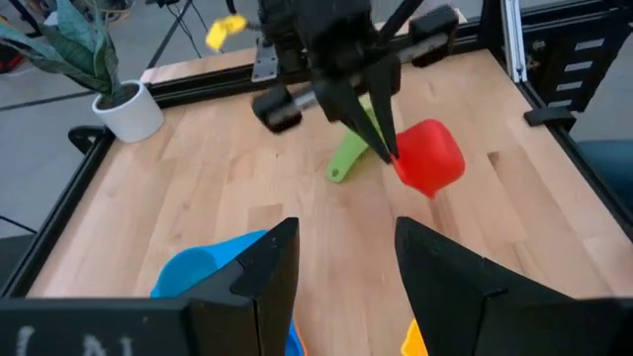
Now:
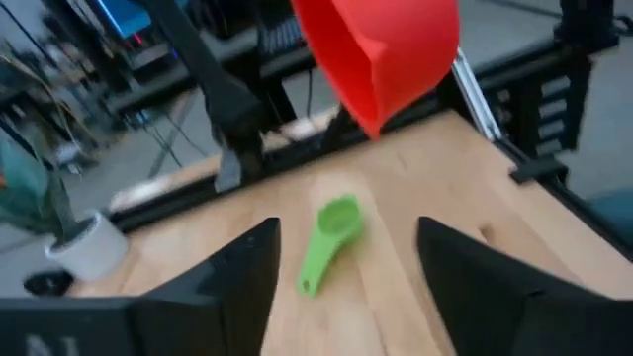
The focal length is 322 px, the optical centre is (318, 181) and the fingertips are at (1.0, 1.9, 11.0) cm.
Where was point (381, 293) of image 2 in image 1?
[397, 188]
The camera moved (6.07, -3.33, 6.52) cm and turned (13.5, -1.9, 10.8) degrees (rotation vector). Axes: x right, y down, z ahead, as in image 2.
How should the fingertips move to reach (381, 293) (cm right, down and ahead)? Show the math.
In image 1: (397, 188)
Lens distortion: small
Without the rotation = (397, 188) rotated by (-13.5, 1.9, -10.8) degrees = (418, 249)
Shift in y = 249 - 293 = -44 px
Pixels from centre = 249 - 181 = 68 px
Depth = (focal length · move down - pixels from centre · move ahead) / shift = (322 · (-3.33) - 68 · 6.52) / (-44) = (-1072.26 - 443.36) / (-44) = -1515.62 / (-44) = 34.4 cm
Right of the camera = (x - centre x) · depth / focal length = (381 - 318) · 34.4 / 322 = 6.7 cm
Down from the camera = (y - centre y) · depth / focal length = (293 - 181) · 34.4 / 322 = 12.0 cm
Offset = (right, down, depth) - fingertips = (6.7, 12.0, 34.4) - (1.0, 1.9, 11.0) = (5.7, 10.1, 23.4) cm
Between the fingers? no
